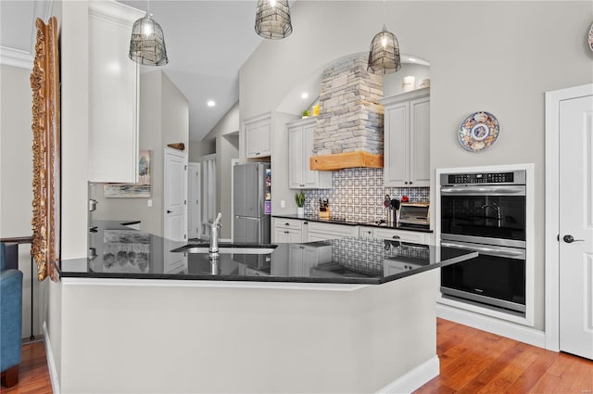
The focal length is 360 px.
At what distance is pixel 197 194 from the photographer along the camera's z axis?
9.76 metres

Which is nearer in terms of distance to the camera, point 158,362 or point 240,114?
point 158,362

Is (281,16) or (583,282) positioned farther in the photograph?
(583,282)

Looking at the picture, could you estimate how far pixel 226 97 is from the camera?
25.6 feet

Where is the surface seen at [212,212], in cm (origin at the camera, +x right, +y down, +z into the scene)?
(-223, 42, 965)

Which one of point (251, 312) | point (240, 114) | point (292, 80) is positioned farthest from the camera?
point (240, 114)

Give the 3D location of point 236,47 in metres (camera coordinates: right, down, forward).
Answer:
(-1.05, -2.61, 6.36)

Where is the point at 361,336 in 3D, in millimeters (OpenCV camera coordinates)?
(348, 740, 1931)

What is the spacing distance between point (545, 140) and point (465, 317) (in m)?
1.78

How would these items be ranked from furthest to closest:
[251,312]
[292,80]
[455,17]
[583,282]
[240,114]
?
[240,114] > [292,80] > [455,17] > [583,282] > [251,312]

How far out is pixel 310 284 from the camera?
1827 millimetres

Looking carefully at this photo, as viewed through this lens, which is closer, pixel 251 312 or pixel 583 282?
pixel 251 312

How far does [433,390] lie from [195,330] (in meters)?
1.57

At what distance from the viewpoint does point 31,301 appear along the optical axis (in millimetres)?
3271

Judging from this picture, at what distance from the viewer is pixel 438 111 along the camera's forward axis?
12.3ft

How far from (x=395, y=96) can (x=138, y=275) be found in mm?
3639

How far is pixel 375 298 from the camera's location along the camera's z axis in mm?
2027

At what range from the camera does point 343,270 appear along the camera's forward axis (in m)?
1.79

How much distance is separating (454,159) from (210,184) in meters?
7.16

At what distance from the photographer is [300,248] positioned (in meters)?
2.37

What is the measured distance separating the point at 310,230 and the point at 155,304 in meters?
3.47

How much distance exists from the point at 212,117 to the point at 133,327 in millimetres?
7189

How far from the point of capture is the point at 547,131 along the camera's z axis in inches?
116
